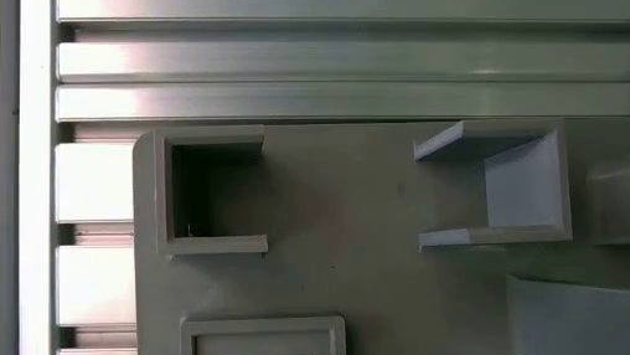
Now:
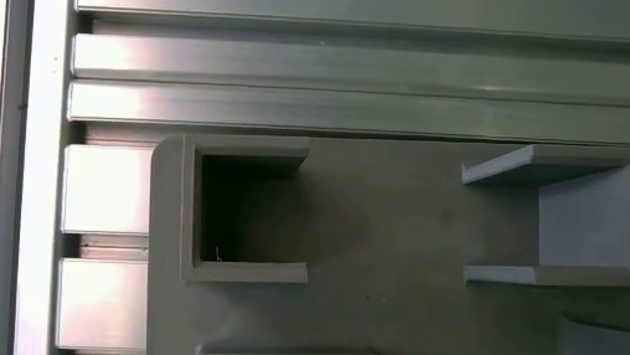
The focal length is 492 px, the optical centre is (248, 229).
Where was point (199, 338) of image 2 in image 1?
[182, 310]
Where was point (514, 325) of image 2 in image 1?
[467, 285]
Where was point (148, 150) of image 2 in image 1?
[129, 145]
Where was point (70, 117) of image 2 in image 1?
[58, 119]
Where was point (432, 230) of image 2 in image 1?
[388, 203]
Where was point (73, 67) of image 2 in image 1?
[59, 74]
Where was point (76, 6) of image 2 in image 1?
[58, 18]
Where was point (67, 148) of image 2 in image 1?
[57, 147]
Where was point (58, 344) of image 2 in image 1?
[59, 323]
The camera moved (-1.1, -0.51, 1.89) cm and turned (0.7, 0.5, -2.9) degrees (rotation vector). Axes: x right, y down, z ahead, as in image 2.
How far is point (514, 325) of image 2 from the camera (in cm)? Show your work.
Same point in image 1: (467, 285)
Lens distortion: small
With the camera's turn undone = (467, 285) rotated by (-0.7, -0.5, 2.9) degrees = (459, 302)
Disparity in x = 459 - 514 = -55 px
Pixels from centre = 459 - 248 = 211 px
Depth = (focal length * move right - pixels from centre * move ahead) / disparity = (492 * (-1.1) - 211 * 1.89) / (-55) = (-541.2 - 398.79) / (-55) = -939.99 / (-55) = 17.1 cm
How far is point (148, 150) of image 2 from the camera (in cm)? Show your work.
Same point in image 1: (129, 145)
Lens distortion: small
With the camera's turn undone = (129, 145) rotated by (-0.7, -0.5, 2.9) degrees = (129, 145)
Disparity in x = 129 - 148 = -19 px
Pixels from centre = 129 - 248 = -119 px
Depth = (focal length * move right - pixels from centre * move ahead) / disparity = (492 * (-1.1) - (-119) * 1.89) / (-19) = (-541.2 - (-224.91)) / (-19) = -316.29 / (-19) = 16.6 cm
